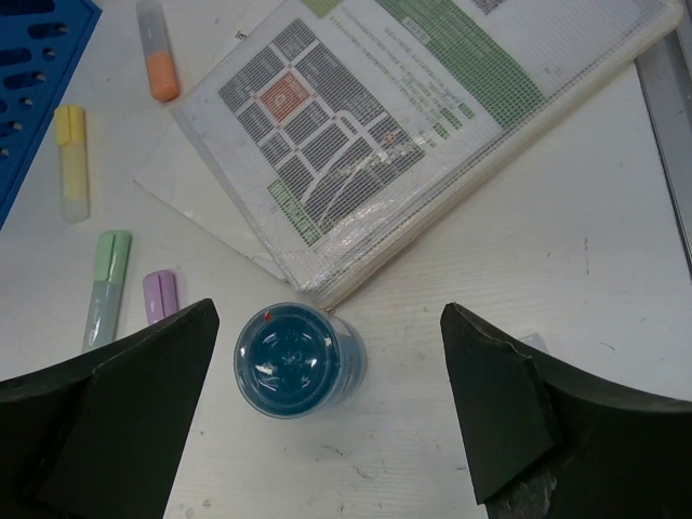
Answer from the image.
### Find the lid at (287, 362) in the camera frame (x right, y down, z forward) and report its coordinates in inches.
-1.3, 2.1, 9.0

